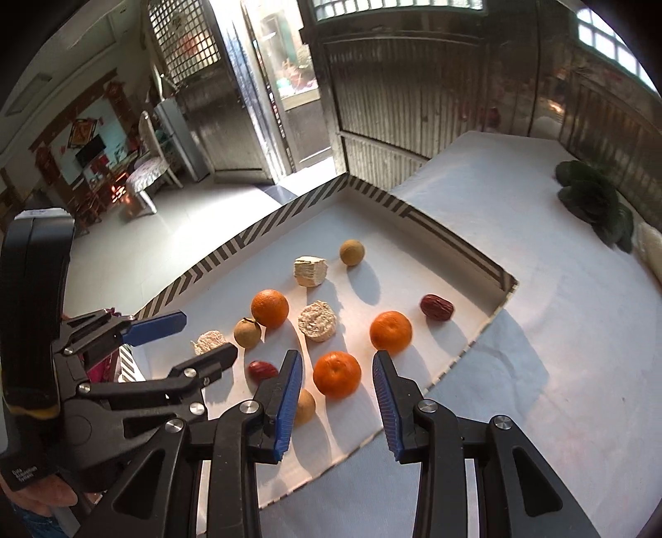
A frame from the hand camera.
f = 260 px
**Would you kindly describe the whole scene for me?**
A shallow, pale tray holding orange fruits, dark red wrinkled items and small tan pieces sits on a white-covered table. Dark gripper jaws reach in from the bottom of the view, and another gripper is visible on the left. Behind the table is a sunlit room with a shiny tiled floor, a chair and an open doorway.

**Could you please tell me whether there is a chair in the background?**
Yes, there is.

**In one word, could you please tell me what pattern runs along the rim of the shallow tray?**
Stripes

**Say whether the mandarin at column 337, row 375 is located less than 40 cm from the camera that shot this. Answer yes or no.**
Yes.

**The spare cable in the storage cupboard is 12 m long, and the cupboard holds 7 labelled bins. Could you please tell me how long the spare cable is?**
12 m

